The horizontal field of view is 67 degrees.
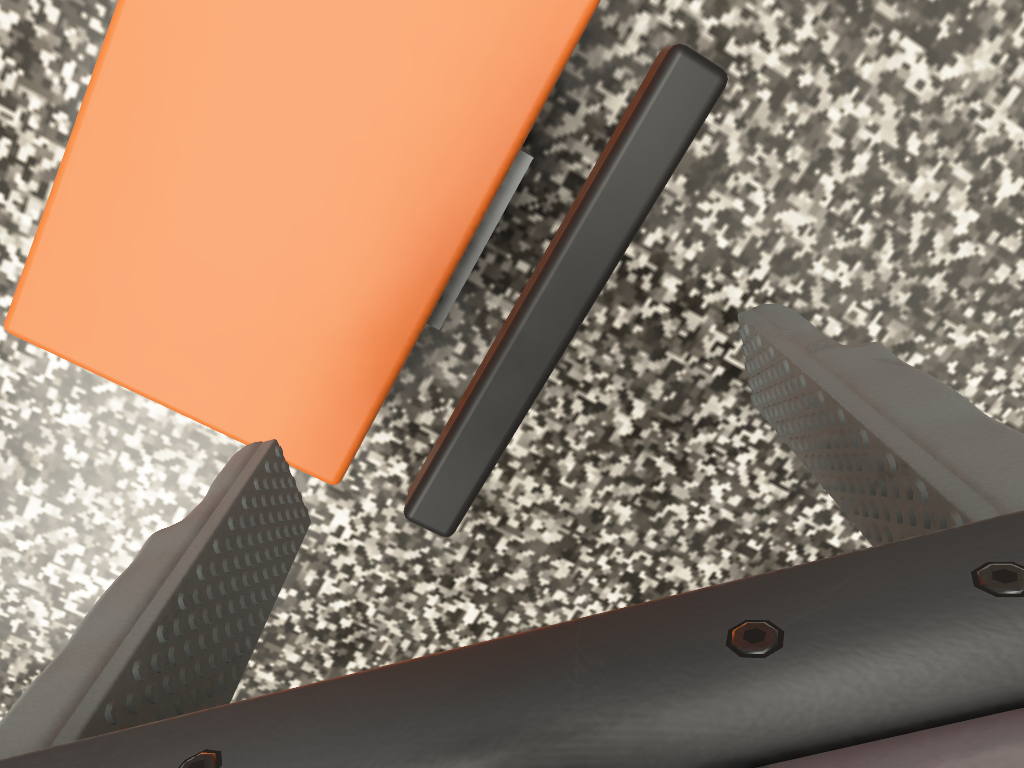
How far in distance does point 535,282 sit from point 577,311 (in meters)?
0.01

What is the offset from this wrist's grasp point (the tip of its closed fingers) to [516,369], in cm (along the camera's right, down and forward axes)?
(0.0, -1.3, 1.5)

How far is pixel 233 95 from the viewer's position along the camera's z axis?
8.24 inches

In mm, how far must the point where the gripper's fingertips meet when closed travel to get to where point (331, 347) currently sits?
76

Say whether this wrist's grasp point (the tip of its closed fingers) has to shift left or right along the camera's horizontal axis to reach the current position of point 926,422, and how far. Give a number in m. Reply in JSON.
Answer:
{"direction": "right", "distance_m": 0.058}

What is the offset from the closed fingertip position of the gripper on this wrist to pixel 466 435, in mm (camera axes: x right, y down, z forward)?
(-13, 5, 21)

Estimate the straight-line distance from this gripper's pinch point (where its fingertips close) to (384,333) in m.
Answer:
0.07

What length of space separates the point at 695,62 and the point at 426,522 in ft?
0.44

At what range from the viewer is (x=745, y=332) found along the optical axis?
6.71 inches

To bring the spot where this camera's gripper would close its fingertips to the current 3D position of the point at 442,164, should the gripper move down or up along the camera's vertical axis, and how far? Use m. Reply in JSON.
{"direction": "up", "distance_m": 0.070}

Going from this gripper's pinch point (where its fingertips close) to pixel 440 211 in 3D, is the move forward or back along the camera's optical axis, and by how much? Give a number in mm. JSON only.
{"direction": "forward", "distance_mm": 35}

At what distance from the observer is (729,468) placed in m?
0.34

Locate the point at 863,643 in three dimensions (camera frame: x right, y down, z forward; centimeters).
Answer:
(2.8, 2.1, 6.2)

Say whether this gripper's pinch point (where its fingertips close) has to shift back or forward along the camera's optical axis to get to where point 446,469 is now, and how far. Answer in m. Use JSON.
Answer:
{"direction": "forward", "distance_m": 0.024}

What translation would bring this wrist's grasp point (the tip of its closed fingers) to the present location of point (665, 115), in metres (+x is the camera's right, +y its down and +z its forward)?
(0.035, -0.071, -0.006)

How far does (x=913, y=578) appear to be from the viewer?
6.7 cm

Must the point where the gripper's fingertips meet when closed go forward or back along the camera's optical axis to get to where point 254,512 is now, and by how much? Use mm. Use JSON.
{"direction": "back", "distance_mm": 22}

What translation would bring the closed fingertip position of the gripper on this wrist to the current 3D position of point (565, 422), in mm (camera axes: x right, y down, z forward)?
(22, 7, 142)

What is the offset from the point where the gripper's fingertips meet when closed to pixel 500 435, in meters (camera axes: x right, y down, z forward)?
(-0.004, 0.005, 0.021)

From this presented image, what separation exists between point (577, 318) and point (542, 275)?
1.4cm
